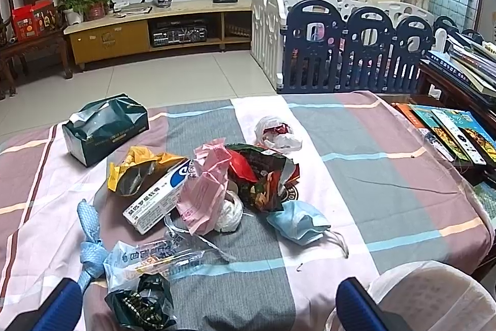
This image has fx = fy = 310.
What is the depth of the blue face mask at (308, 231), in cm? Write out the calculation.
True size ≈ 5.3 cm
Opposite edges: (302, 245), (319, 211)
Size in pixels = √((319 − 302)² + (245 − 211)²) = 38 px
Depth = focal length × true size ÷ size in pixels = 310 × 5.3 ÷ 38 = 43.2 cm
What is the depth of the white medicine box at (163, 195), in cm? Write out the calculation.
True size ≈ 11.8 cm
Opposite edges: (132, 224), (195, 167)
Size in pixels = √((195 − 132)² + (224 − 167)²) = 85 px
Depth = focal length × true size ÷ size in pixels = 310 × 11.8 ÷ 85 = 43.0 cm
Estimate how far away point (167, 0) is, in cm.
216.9
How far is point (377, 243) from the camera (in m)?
0.407
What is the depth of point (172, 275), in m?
0.387
